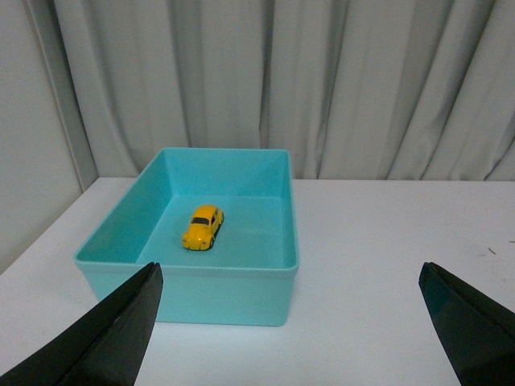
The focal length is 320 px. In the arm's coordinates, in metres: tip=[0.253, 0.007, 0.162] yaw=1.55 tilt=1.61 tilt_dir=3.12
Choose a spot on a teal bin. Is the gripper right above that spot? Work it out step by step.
Teal bin: at (258, 293)
Spot straight below the gripper: below the image
Error right in the image ≈ -0.003 m
Error up in the image ≈ 0.172 m
Image right, in the arm's axes = (cos(yaw), sin(yaw)) = (cos(1.55), sin(1.55)) = (0.021, 1.000)
Image up, in the arm's axes = (-sin(yaw), cos(yaw)) = (-1.000, 0.021)
Move = error right × image right + error up × image up = -0.003 × (0.021, 1.000) + 0.172 × (-1.000, 0.021) = (-0.172, 0.001) m
New position = tip + move = (0.253, 0.007) + (-0.172, 0.001) = (0.081, 0.008) m
Length of the move = √((-0.172)² + 0.001²) = 0.172 m
Lined up (within 0.02 m)? 0.172 ≥ 0.02, so no
